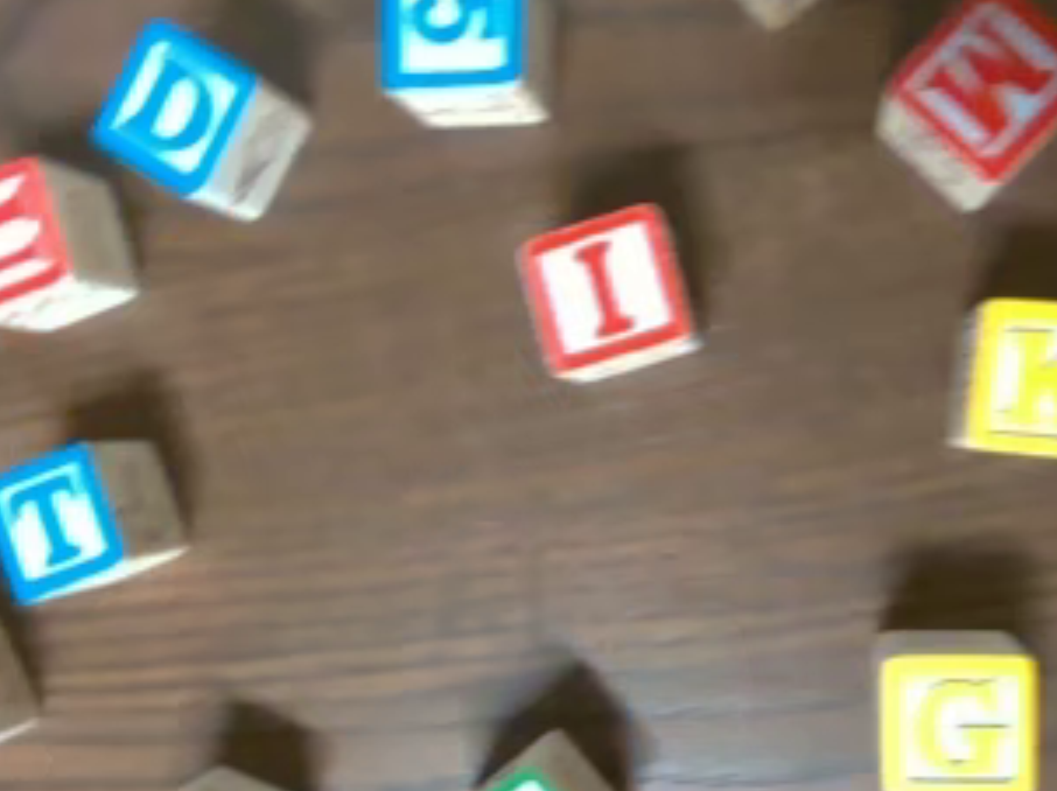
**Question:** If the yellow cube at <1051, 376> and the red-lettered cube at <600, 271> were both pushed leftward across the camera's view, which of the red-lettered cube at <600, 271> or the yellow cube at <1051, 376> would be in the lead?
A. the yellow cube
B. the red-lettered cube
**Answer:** B.

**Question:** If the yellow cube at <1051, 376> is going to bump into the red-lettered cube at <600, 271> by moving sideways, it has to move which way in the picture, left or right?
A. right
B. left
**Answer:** B.

